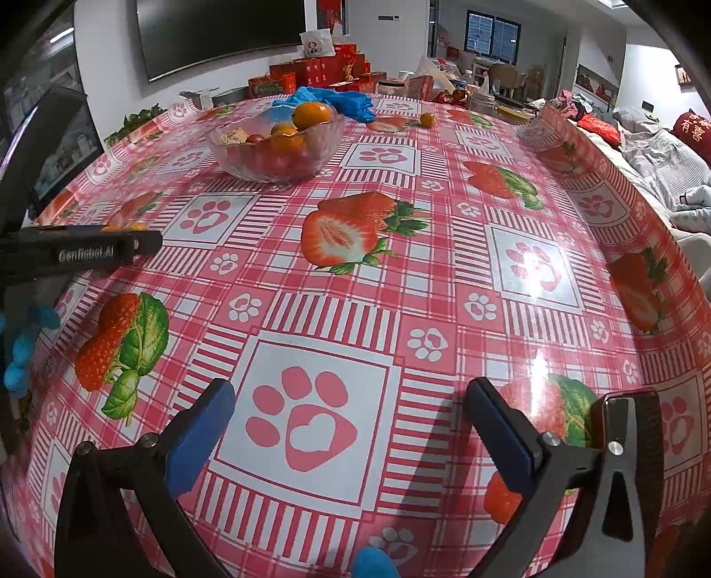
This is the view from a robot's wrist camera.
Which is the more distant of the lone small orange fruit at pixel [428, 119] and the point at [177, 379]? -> The lone small orange fruit at pixel [428, 119].
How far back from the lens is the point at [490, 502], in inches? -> 3.1 inches.
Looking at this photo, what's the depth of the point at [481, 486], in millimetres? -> 85 millimetres.
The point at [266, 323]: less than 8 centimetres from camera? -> No.
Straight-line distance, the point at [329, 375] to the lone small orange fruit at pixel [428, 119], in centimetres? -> 35.4 centimetres.
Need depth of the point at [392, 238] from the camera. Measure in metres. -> 0.167 metres.
